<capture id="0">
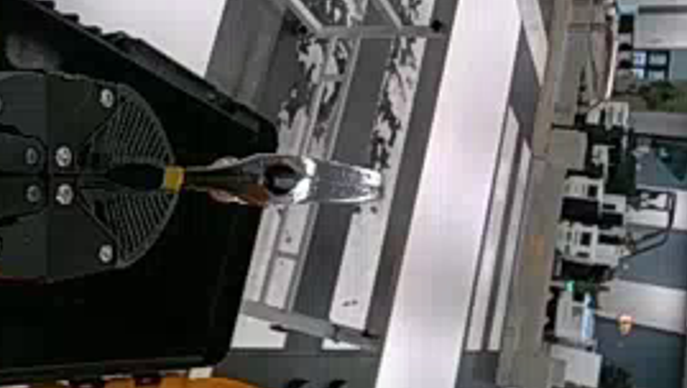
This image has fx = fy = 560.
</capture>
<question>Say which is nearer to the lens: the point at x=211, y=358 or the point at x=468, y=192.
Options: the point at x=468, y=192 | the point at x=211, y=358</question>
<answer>the point at x=211, y=358</answer>
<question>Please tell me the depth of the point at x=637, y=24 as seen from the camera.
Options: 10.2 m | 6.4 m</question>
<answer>10.2 m</answer>
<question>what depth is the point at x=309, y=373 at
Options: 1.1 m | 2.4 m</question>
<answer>2.4 m</answer>
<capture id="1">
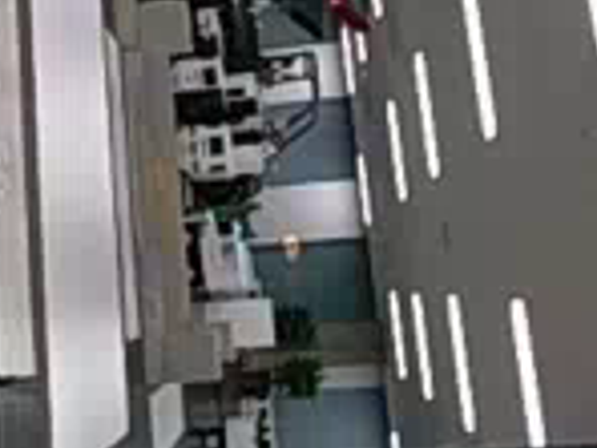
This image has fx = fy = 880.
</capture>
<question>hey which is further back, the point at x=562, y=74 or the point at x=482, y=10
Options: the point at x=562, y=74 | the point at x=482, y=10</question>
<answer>the point at x=482, y=10</answer>
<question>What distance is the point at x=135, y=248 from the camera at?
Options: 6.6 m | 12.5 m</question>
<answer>6.6 m</answer>
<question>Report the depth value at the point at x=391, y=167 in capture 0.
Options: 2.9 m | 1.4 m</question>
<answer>2.9 m</answer>
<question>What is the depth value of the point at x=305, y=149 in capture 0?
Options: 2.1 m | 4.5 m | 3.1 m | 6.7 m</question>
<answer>2.1 m</answer>
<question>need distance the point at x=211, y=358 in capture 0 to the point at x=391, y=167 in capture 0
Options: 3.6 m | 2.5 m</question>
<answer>2.5 m</answer>
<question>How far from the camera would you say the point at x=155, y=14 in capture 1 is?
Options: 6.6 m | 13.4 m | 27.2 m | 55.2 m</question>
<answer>6.6 m</answer>
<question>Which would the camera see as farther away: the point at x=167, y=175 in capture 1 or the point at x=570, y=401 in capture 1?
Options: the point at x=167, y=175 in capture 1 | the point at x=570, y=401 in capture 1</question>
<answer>the point at x=167, y=175 in capture 1</answer>
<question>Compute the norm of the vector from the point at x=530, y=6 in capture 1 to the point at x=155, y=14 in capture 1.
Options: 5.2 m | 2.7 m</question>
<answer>2.7 m</answer>
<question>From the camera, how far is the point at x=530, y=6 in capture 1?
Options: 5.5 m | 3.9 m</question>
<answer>5.5 m</answer>
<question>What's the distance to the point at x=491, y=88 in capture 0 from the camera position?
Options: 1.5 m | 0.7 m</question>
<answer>1.5 m</answer>
